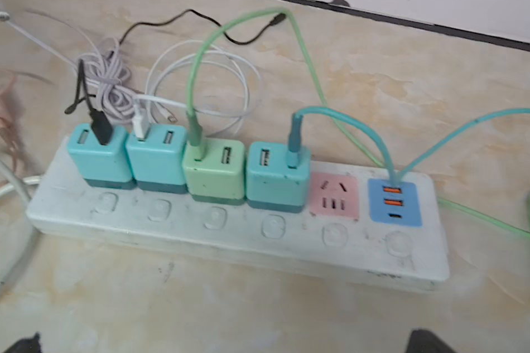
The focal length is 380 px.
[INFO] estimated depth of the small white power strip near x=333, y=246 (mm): 254
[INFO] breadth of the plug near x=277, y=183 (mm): 40
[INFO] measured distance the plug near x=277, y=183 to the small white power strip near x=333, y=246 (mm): 58
